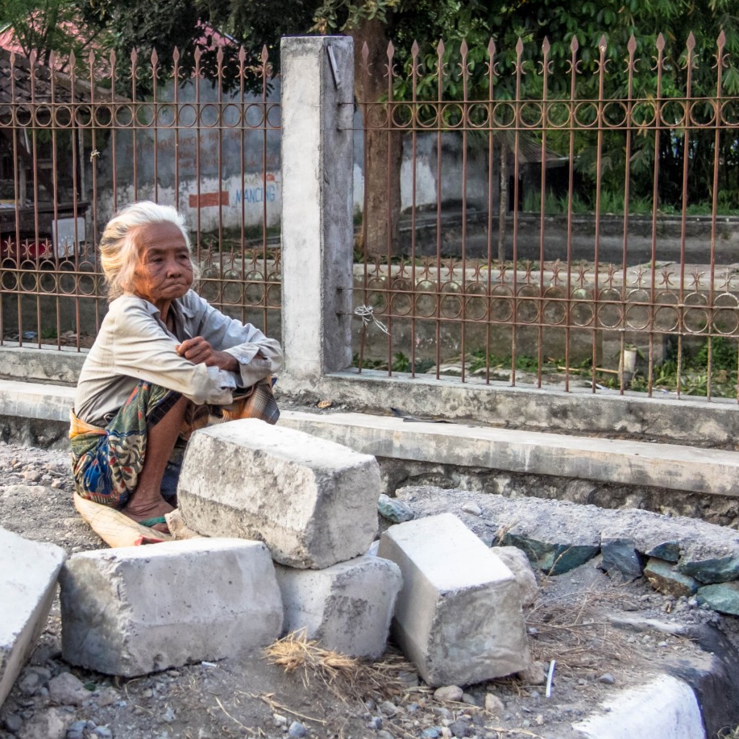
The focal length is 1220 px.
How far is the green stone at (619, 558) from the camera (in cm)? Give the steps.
Edges: (626, 537), (626, 579)
Actual size: about 16.9 cm
Size in pixels = 579 - 537 = 42 px
Depth = focal length * actual size / size in pixels = 1220 * 16.9 / 42 = 490.9 cm
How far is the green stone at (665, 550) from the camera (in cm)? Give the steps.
Edges: (645, 552), (680, 554)
Actual size: about 13.6 cm
Size in pixels = sqrt((680 - 645)^2 + (554 - 552)^2) = 35 px
Depth = focal length * actual size / size in pixels = 1220 * 13.6 / 35 = 474.1 cm
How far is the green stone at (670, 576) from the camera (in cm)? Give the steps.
Edges: (647, 560), (694, 593)
Actual size: about 22.3 cm
Size in pixels = sqrt((694 - 647)^2 + (593 - 560)^2) = 57 px
Depth = focal length * actual size / size in pixels = 1220 * 22.3 / 57 = 477.3 cm
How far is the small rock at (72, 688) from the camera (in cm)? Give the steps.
Edges: (48, 692), (91, 692)
Actual size: about 11.8 cm
Size in pixels = 91 - 48 = 43 px
Depth = focal length * actual size / size in pixels = 1220 * 11.8 / 43 = 334.8 cm
